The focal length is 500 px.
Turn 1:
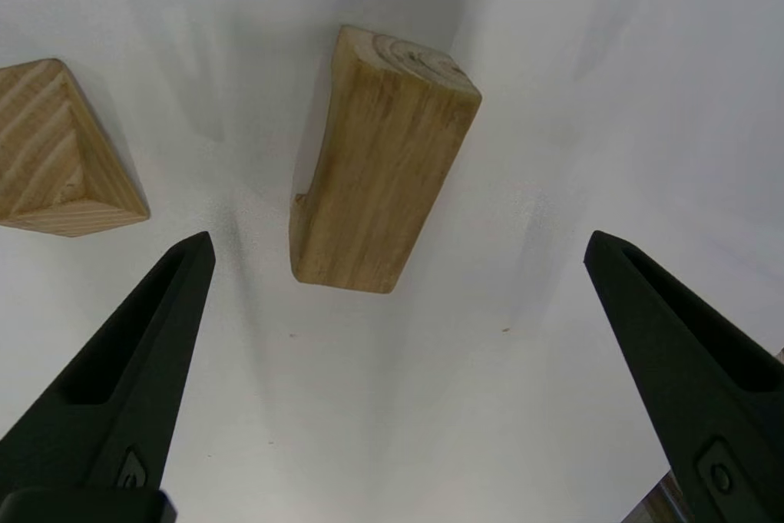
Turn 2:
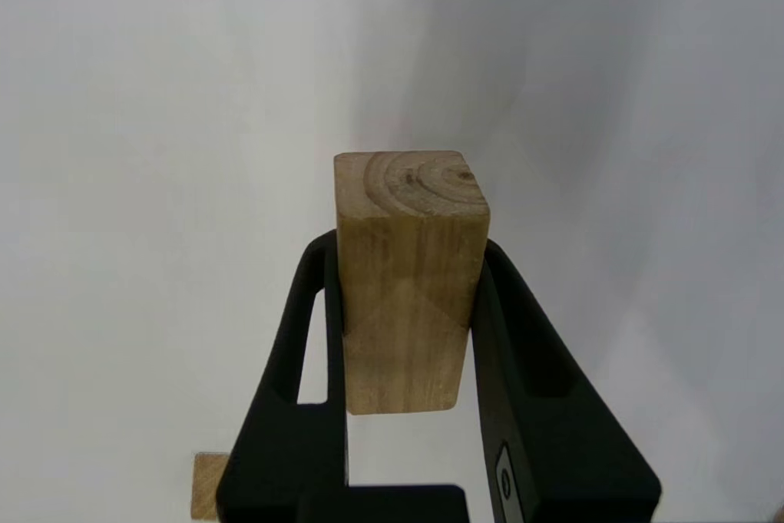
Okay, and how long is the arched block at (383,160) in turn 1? around 2.6 in
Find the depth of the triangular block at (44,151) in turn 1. The depth is 4.6 in.
